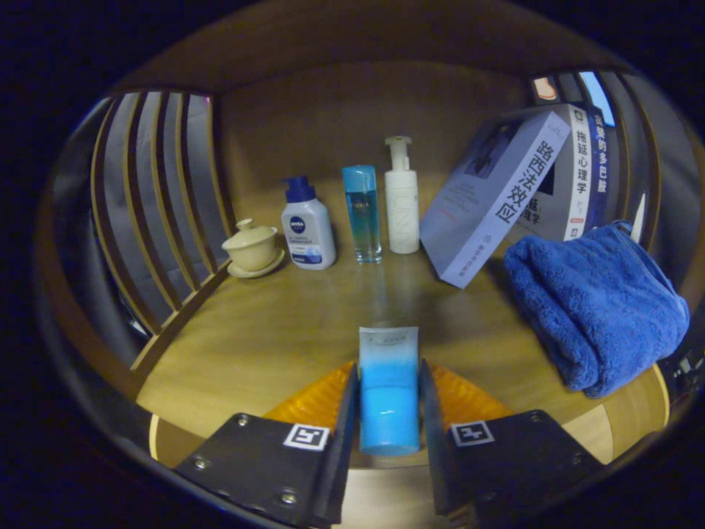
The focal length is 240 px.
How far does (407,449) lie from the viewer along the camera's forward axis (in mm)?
80

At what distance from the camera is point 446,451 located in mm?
49

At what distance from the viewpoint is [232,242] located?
0.305 meters

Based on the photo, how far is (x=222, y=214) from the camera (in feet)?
1.146

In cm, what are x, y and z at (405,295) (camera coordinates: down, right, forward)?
(3.7, 5.4, 24.5)

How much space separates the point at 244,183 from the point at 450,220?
32.5 centimetres

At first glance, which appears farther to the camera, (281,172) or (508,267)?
(281,172)

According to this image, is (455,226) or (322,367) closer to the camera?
(322,367)

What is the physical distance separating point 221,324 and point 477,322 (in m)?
0.266

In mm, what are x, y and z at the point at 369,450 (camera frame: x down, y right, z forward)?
(104, 3, 84)

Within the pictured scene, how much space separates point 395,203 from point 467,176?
10.5cm

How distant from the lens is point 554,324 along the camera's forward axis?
0.395 feet

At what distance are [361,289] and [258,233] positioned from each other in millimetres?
169

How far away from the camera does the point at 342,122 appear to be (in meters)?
0.301

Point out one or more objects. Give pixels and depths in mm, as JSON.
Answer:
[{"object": "blue-and-white plastic tube", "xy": [388, 381], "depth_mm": 119}, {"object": "wooden bench", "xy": [260, 338], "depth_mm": 210}]

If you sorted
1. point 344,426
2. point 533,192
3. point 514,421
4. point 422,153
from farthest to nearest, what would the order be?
point 422,153 > point 533,192 > point 344,426 > point 514,421

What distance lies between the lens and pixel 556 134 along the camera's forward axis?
0.136 meters

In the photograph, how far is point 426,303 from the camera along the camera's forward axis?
0.226 metres
